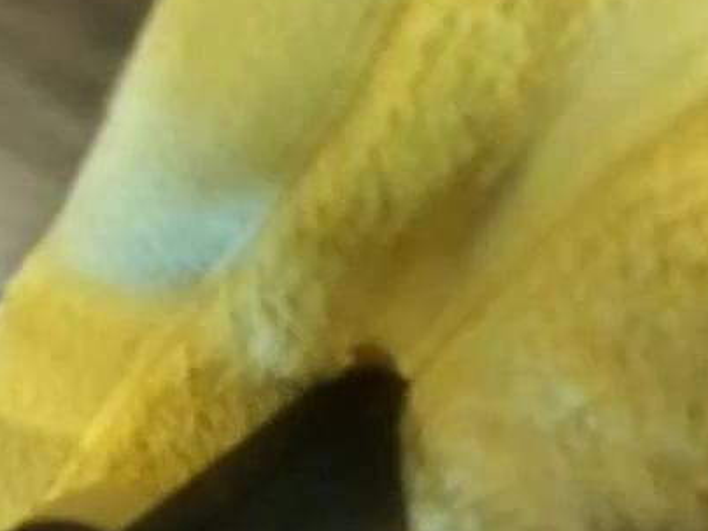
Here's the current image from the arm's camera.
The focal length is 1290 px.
1. distance from camera to pixel (395, 419) (meters)?
0.129 meters
2. how far apart pixel (409, 233) and the folded yellow terry towel at (682, 81)
Report lengths in meters.
0.030 meters
3. whats closer to the camera the folded yellow terry towel at (682, 81) or pixel (116, 354)
the folded yellow terry towel at (682, 81)
4. Compute the norm of the vector from pixel (88, 139) to pixel (346, 286). Report lengths in meters.
0.034 meters
